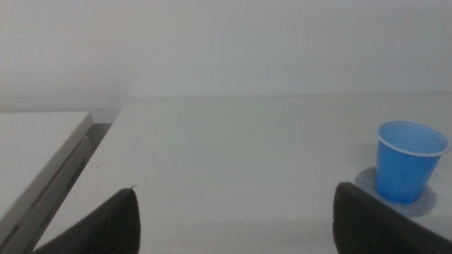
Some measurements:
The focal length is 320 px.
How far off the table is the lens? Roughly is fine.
about 26 centimeters
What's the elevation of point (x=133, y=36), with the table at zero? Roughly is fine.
about 12 centimeters
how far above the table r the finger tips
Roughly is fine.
about 18 centimeters
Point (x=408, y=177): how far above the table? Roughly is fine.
about 5 centimeters
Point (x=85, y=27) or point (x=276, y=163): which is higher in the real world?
point (x=85, y=27)
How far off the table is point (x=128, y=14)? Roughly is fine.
about 16 centimeters
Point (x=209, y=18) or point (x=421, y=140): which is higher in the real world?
point (x=209, y=18)
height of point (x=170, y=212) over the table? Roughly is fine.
about 0 centimeters
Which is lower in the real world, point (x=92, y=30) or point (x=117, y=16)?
point (x=92, y=30)
